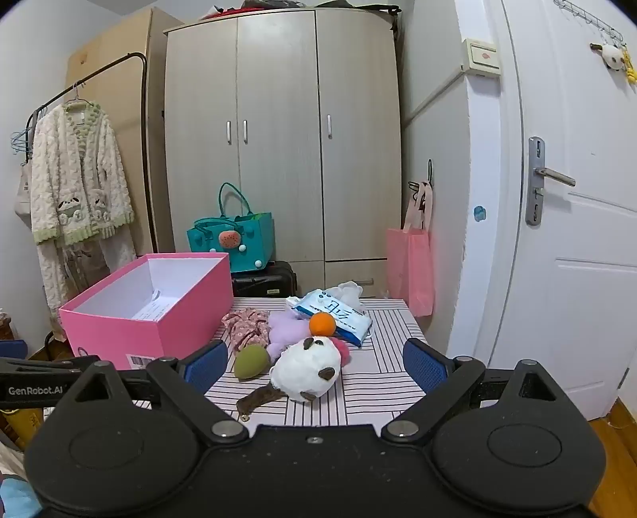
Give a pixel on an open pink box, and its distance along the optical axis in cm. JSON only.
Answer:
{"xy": [131, 330], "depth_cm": 30.7}

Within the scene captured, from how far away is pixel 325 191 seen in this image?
1.199 meters

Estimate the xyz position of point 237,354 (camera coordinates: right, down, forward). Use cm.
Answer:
(-11.3, 11.4, 41.9)

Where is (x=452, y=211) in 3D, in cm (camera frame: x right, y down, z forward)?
(36.3, -17.2, 71.2)

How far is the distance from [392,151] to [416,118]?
7.67 inches

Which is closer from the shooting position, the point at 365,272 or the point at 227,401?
the point at 227,401

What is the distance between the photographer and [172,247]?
1370 millimetres

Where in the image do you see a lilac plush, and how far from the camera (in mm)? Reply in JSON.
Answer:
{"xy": [285, 328], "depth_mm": 444}

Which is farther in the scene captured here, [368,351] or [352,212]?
[352,212]

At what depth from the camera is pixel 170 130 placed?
3.530 ft

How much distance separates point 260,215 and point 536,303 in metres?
1.011

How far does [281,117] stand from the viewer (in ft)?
3.559

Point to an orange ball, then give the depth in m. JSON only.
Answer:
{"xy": [322, 324], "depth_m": 0.419}

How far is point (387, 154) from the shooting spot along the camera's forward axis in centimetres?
114.7

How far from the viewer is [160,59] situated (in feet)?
3.380

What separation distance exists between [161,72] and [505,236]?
5.223 ft

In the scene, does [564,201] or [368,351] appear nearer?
[368,351]

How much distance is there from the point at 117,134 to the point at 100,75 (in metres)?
0.442

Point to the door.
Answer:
[577, 199]

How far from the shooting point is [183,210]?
1.204m

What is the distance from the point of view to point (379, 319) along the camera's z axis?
52.6 centimetres

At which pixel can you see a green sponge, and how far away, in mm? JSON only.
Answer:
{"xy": [250, 360], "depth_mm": 375}

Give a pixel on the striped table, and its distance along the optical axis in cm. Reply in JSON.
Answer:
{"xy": [378, 382], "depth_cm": 36.7}
